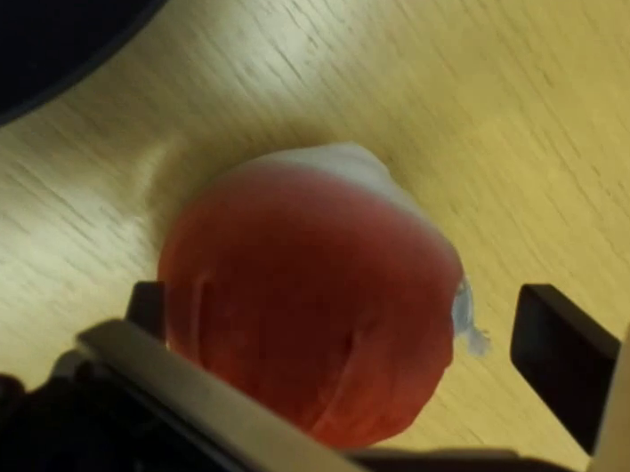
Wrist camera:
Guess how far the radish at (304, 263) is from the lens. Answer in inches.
5.8 in
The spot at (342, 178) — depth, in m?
0.162 m
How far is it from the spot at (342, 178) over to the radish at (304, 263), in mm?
27 mm
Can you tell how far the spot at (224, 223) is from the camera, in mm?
156 mm
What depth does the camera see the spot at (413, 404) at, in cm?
15.6 cm
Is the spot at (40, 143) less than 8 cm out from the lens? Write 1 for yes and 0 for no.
0
